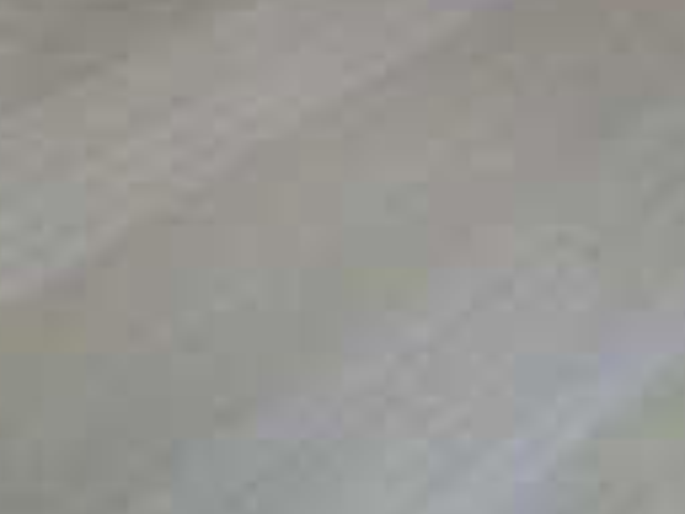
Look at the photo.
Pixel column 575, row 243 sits 20.4 cm from the camera.
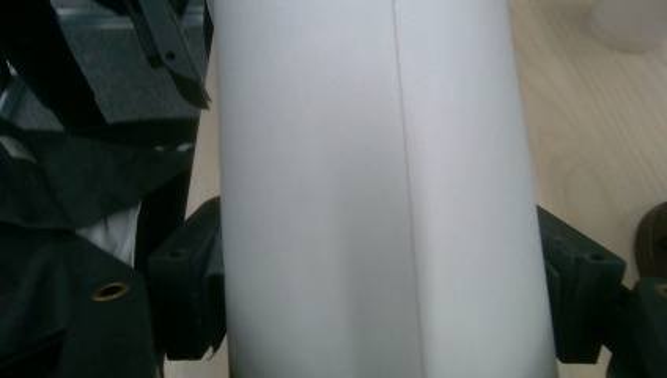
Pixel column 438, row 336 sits 6.2 cm from the camera.
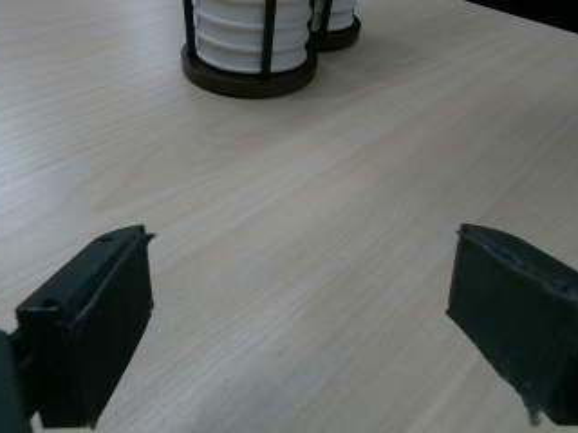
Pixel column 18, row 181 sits 20.0 cm from the camera.
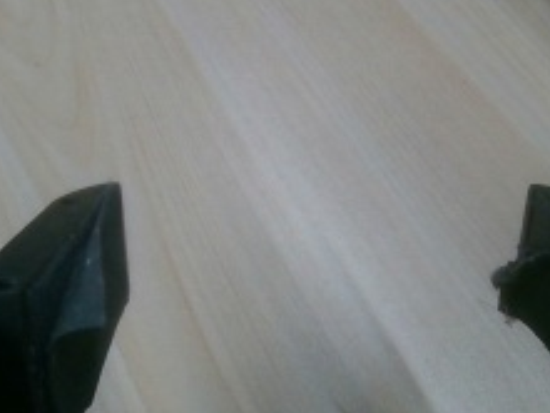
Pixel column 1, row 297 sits 6.3 cm from the camera.
